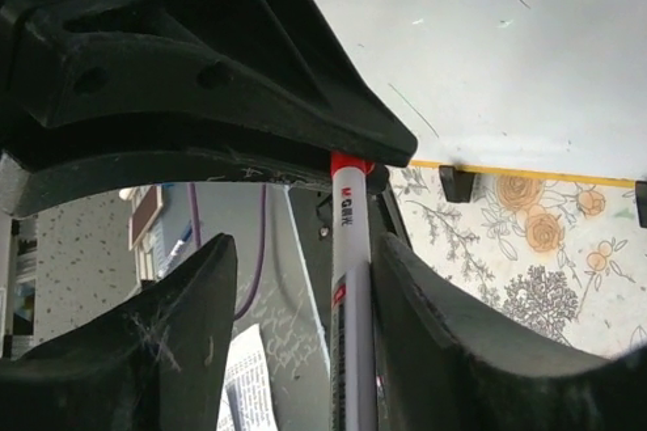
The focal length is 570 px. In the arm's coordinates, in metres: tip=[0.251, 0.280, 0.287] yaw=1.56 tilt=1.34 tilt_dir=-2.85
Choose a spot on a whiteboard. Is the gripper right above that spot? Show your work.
Whiteboard: pixel (565, 11)
Going straight down, the gripper lands at: (303, 241)
Error right in the picture ≈ 0.002 m
Error up in the picture ≈ 0.134 m
Picture right, in the arm's axes = (cos(yaw), sin(yaw)) = (cos(1.56), sin(1.56)) = (0.011, 1.000)
Picture up, in the arm's axes = (-sin(yaw), cos(yaw)) = (-1.000, 0.011)
Move = error right · picture right + error up · picture up = 0.002 · (0.011, 1.000) + 0.134 · (-1.000, 0.011) = (-0.134, 0.003) m
New position = tip + move = (0.251, 0.280) + (-0.134, 0.003) = (0.117, 0.283) m
Length of the move = √((-0.134)² + 0.003²) = 0.134 m
Lined up (within 0.02 m)? 0.134 ≥ 0.02, so no
